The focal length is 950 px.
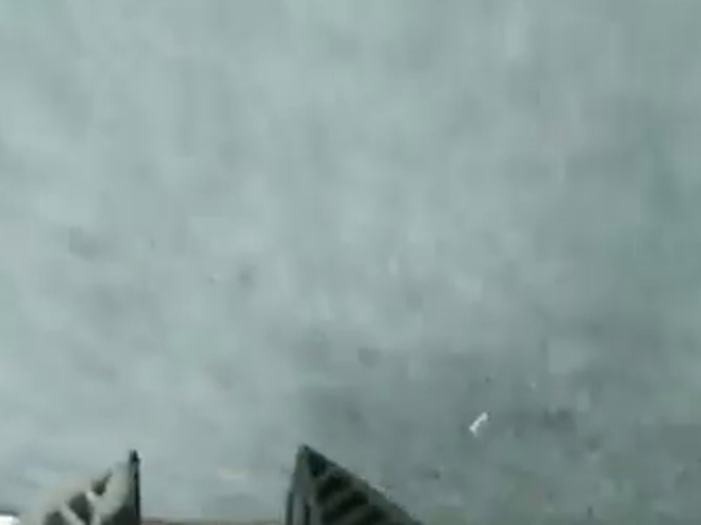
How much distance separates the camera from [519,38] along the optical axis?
18.6 cm

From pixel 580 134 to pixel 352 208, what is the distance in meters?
0.043

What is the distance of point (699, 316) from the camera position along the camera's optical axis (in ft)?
0.583

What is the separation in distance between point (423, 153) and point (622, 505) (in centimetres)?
7.1

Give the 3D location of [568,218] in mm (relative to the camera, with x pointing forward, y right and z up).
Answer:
(180, 39, 8)

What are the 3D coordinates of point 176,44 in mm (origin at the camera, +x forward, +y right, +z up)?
(182, -33, 42)

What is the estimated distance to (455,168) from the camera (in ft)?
0.593

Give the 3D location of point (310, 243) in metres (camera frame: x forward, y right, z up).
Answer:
(0.177, -0.007, 0.003)

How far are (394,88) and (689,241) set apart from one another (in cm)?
5.9

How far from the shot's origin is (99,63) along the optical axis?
0.594ft

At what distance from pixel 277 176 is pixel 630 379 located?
7.2 cm

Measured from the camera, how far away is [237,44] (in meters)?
0.183

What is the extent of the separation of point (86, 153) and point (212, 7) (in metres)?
0.037

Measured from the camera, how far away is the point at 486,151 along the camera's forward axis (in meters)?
0.182

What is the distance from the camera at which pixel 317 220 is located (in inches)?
6.99

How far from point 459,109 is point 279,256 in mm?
43

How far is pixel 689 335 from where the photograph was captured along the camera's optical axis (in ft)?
0.581

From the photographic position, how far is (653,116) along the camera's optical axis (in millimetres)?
184
